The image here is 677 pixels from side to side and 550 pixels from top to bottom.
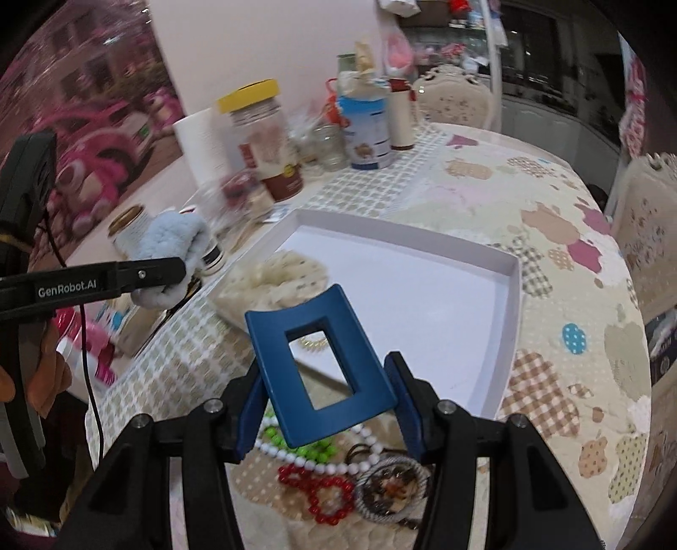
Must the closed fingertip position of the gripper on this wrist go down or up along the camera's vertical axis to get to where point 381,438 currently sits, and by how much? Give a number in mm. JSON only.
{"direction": "down", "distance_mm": 90}

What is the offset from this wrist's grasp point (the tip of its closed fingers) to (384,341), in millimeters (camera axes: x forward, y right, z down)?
(122, 57, 15)

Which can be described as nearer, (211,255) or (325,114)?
(211,255)

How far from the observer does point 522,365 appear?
195mm

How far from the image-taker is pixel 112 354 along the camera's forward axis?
1.068 feet

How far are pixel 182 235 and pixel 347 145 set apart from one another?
1.543 feet

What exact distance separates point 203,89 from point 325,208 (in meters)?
0.395

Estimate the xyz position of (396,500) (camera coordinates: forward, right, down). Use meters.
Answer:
(0.148, 0.055, 0.164)

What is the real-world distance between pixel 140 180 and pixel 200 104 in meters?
0.212

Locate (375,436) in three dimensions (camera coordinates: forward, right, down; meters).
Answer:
(0.194, 0.042, 0.126)

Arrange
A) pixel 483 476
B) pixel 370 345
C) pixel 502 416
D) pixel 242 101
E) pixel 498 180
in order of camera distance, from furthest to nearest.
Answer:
1. pixel 498 180
2. pixel 242 101
3. pixel 502 416
4. pixel 483 476
5. pixel 370 345

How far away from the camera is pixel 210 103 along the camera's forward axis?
419 millimetres

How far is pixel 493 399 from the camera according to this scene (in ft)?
0.562

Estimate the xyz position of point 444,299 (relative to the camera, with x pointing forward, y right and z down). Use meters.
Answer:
(0.268, 0.131, 0.011)

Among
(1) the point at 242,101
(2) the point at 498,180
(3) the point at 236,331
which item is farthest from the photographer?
(2) the point at 498,180

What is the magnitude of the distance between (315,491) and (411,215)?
38.6 centimetres

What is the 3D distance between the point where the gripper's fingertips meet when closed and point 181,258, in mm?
124

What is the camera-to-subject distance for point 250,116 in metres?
0.390

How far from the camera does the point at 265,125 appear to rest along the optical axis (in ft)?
1.321

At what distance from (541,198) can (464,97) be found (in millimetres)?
1079

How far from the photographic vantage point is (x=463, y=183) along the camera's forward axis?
0.427 metres

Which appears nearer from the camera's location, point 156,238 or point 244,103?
point 156,238

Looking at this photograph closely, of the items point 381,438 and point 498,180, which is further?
point 498,180

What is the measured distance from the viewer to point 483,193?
15.52 inches

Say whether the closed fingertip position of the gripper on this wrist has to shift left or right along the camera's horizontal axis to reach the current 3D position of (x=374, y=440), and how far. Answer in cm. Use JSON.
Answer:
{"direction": "right", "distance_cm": 3.8}

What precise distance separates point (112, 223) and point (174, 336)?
0.235 meters

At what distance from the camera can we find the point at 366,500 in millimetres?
150
